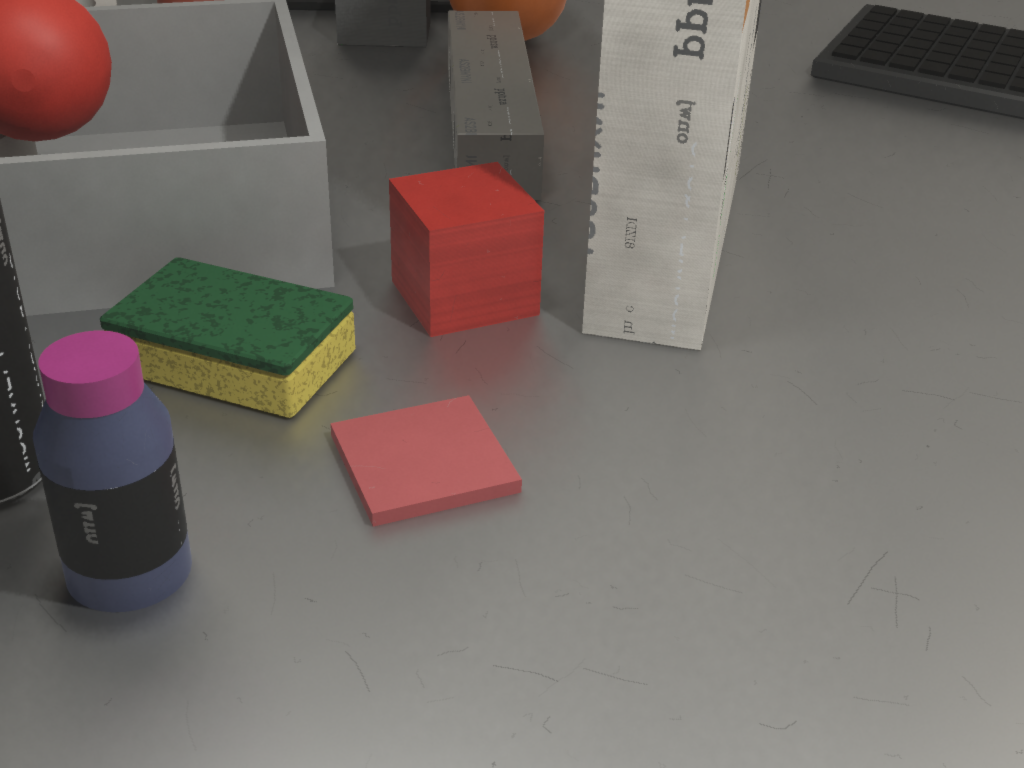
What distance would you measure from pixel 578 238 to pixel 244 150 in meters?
0.18

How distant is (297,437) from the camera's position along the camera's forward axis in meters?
0.52

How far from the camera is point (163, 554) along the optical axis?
1.420ft

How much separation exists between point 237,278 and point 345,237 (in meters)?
0.10

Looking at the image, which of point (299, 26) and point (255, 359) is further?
point (299, 26)

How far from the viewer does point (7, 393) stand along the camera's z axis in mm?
458

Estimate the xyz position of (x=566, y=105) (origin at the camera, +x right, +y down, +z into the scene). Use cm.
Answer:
(3.4, -17.4, 80.8)

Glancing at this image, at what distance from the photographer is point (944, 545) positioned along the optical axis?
47.6 centimetres

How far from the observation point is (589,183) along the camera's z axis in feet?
2.35

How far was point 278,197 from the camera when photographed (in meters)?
0.58

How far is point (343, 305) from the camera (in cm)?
55.1

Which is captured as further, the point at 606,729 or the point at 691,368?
the point at 691,368

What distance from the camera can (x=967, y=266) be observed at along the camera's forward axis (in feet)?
2.13

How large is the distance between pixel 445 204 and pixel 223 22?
9.40 inches

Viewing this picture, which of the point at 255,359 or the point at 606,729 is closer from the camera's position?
the point at 606,729

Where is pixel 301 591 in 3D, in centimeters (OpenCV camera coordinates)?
(-7.3, 7.2, 44.7)

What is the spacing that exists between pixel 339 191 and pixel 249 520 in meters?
0.27
